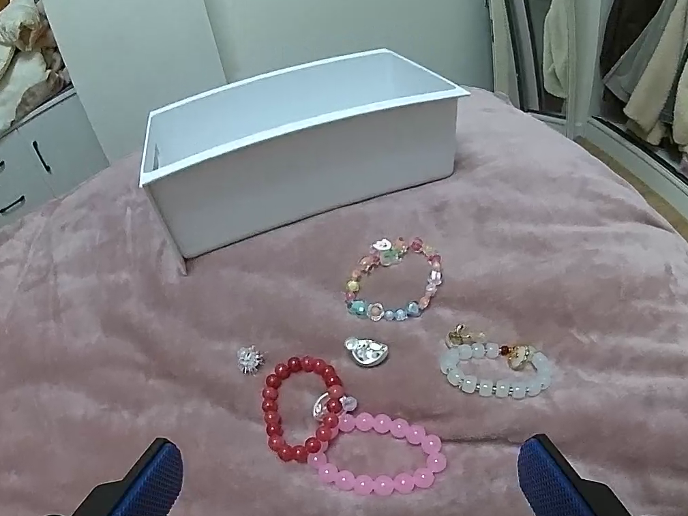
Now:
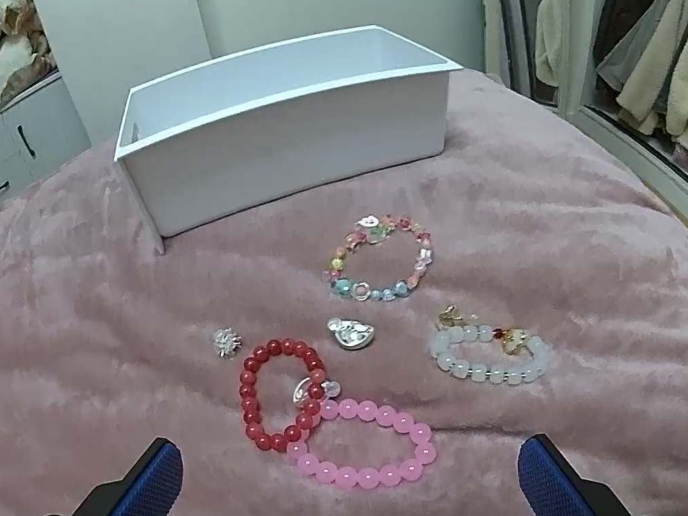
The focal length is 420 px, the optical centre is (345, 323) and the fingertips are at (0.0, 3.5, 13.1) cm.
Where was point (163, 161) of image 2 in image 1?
[187, 186]
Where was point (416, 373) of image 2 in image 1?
[429, 388]
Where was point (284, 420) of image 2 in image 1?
[304, 433]
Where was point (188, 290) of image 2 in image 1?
[213, 309]
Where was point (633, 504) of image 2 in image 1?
[634, 507]
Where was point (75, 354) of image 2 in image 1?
[102, 369]
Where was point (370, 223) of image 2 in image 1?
[384, 246]
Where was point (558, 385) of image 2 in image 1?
[561, 398]
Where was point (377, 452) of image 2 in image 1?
[392, 462]
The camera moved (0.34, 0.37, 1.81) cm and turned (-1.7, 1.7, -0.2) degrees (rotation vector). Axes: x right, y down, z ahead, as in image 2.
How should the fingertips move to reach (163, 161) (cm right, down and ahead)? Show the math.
Same point in image 1: (187, 186)
Lens distortion: too large to triangulate
Depth ≈ 28.2 cm
Right of the camera ≈ -13.9 cm
Down from the camera ≈ -12.3 cm
Offset = (right, down, depth) - fingertips = (-13.9, -12.3, 28.2) - (0.0, 3.5, 13.1) = (-13.9, -15.8, 15.1) cm
Between the fingers? no
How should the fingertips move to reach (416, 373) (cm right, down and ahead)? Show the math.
Same point in image 1: (429, 388)
Lens distortion: small
With the camera's turn undone = (429, 388) rotated by (1.7, -1.7, 0.2) degrees = (416, 375)
Parallax in y = 375 - 373 = 2 px, too small to triangulate
Depth ≈ 24.5 cm
Right of the camera = (x - centre x) * depth / focal length = (416 - 345) * 24.5 / 420 = 4.1 cm
Down from the camera = (y - centre y) * depth / focal length = (373 - 323) * 24.5 / 420 = 2.9 cm
Offset = (right, down, depth) - fingertips = (4.1, 2.9, 24.5) - (0.0, 3.5, 13.1) = (4.1, -0.6, 11.4) cm
Between the fingers? no
